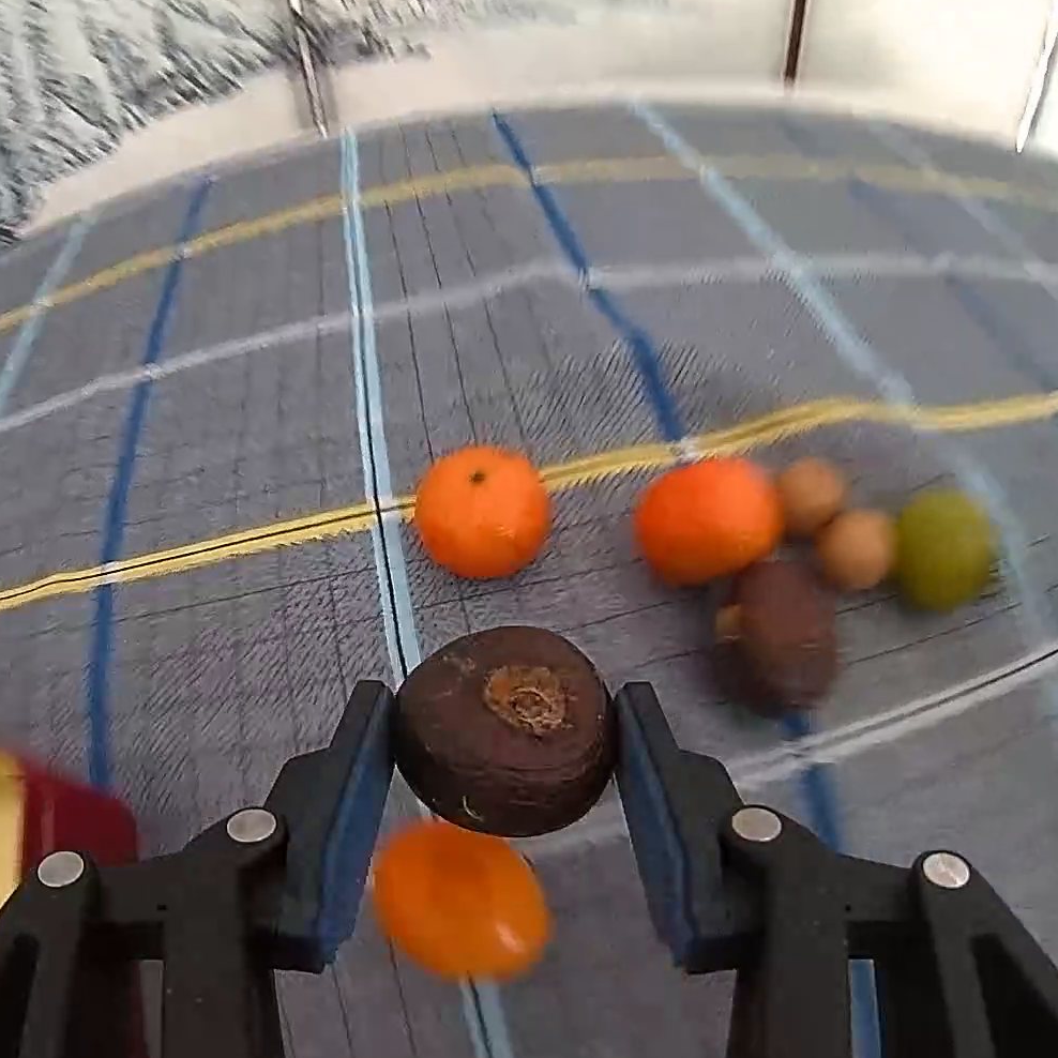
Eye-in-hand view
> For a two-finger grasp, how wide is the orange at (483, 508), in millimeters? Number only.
39
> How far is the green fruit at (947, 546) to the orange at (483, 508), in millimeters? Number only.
137
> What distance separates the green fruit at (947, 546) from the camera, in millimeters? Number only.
163
